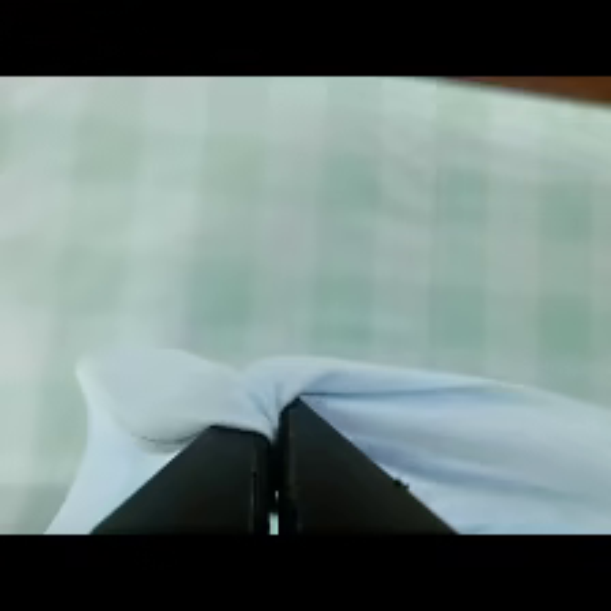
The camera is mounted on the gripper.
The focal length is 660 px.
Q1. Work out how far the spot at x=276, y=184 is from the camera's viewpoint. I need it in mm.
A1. roughly 418 millimeters

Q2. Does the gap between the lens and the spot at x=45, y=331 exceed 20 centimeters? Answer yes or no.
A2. yes

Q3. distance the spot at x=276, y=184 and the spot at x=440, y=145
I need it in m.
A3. roughly 0.117 meters

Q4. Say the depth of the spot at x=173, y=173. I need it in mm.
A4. roughly 407 millimeters

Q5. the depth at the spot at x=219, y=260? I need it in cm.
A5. roughly 40.6 centimeters

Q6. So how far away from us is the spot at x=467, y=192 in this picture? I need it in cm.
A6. roughly 44.2 centimeters

